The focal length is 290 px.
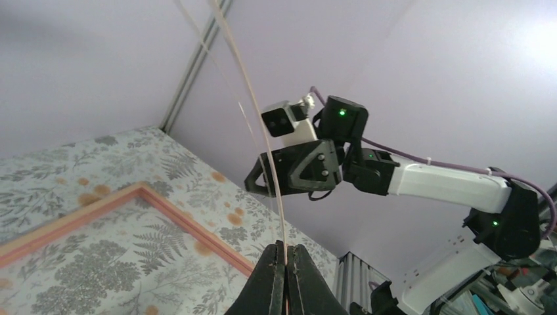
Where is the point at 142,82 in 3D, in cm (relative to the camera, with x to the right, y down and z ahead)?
(-35.2, -19.1, 72.7)

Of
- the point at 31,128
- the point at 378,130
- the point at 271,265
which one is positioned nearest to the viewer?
the point at 271,265

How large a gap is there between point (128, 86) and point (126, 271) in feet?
1.439

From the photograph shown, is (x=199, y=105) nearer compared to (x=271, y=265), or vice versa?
(x=271, y=265)

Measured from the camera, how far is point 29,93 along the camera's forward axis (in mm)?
487

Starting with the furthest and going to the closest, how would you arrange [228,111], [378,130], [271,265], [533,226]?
[228,111], [378,130], [533,226], [271,265]

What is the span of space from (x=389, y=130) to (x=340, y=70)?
0.709 feet

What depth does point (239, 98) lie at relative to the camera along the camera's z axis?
871 millimetres

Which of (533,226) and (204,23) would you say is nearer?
(533,226)

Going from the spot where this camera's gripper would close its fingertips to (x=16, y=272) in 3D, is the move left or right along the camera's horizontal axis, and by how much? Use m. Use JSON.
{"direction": "left", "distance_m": 0.362}

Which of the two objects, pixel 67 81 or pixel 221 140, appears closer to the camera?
pixel 67 81

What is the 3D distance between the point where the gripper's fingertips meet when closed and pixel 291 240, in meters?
0.735

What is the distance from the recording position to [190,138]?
0.949 meters

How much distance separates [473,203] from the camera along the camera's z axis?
44.4 cm

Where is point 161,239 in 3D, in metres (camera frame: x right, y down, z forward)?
(-0.234, 0.164, 0.562)

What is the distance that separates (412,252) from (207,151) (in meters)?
0.722

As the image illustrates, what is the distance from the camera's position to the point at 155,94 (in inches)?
31.92

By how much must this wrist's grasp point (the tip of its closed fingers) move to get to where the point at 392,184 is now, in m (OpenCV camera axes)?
(0.176, 0.010, 0.352)

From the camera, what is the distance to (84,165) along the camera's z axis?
607mm

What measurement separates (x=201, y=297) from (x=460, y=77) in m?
0.776

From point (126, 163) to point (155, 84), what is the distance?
9.19 inches

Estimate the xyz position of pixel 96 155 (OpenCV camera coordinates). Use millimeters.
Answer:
(-424, -3, 654)

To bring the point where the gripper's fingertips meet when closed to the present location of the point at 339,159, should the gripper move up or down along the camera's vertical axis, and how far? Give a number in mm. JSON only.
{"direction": "up", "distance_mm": 29}

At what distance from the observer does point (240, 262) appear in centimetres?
60.8

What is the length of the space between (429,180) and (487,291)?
3.792 ft

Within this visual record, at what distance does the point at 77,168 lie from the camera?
0.590 m

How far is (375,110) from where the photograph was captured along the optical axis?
785mm
